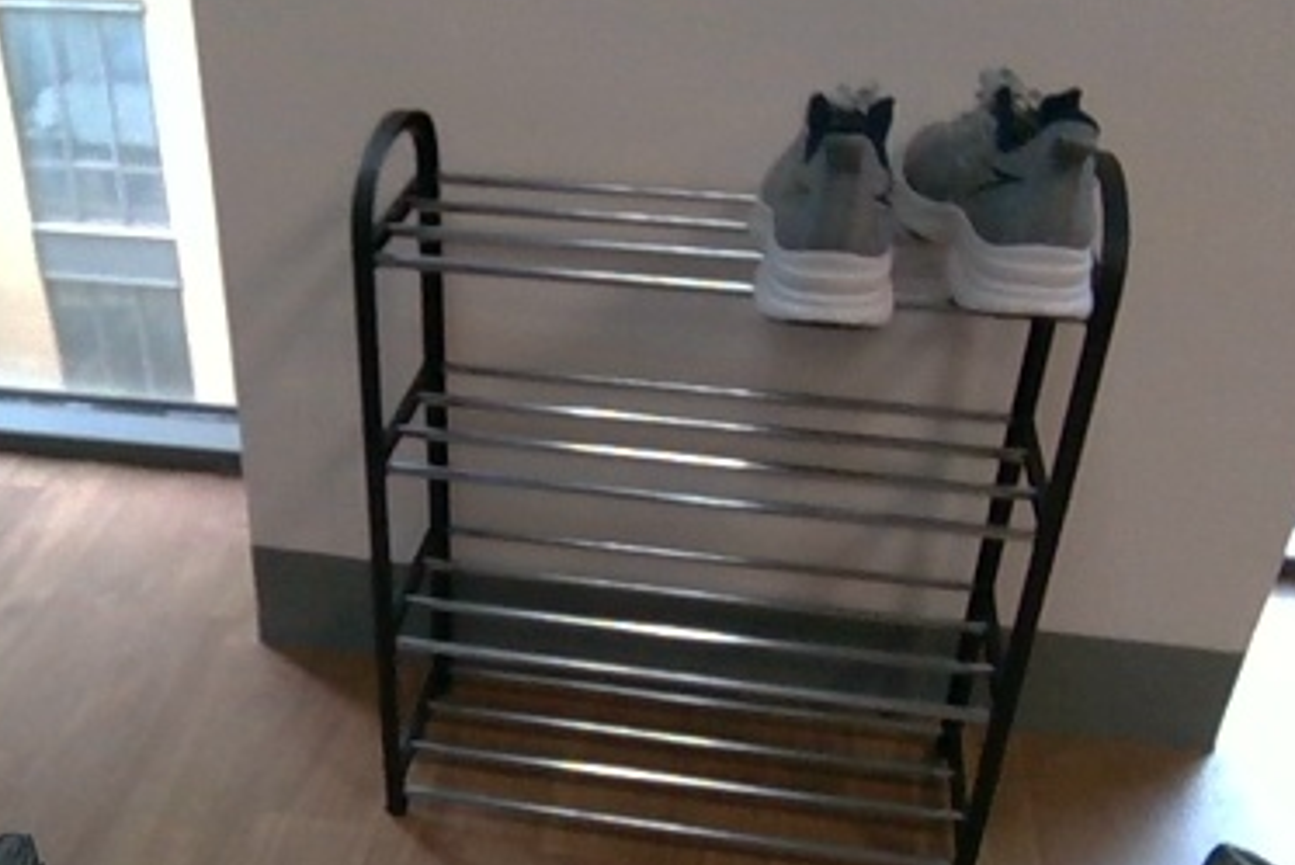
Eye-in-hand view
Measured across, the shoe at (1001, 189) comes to 12.0 centimetres.
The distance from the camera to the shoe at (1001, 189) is 82.1 centimetres.
